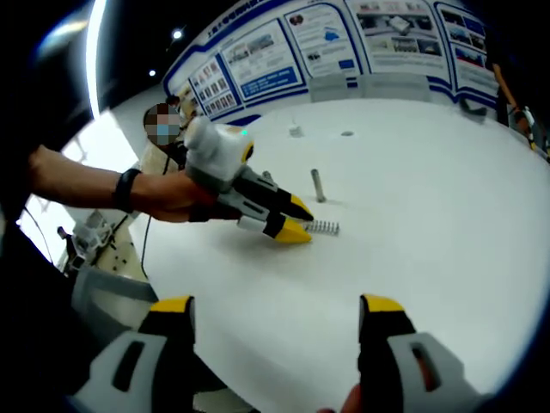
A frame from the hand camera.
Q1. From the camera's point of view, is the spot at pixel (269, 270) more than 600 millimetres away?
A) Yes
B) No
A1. B) No

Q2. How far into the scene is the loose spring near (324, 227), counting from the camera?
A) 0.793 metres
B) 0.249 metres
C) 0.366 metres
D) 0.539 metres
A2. B) 0.249 metres

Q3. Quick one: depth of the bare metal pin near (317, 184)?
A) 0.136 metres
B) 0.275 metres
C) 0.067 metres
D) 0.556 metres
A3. B) 0.275 metres

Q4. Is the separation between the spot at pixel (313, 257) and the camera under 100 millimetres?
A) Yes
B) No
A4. B) No

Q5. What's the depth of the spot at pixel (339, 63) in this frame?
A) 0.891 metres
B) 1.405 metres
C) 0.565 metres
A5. B) 1.405 metres

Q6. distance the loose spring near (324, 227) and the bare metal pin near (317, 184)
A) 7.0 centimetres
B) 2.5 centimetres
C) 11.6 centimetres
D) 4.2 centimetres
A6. A) 7.0 centimetres

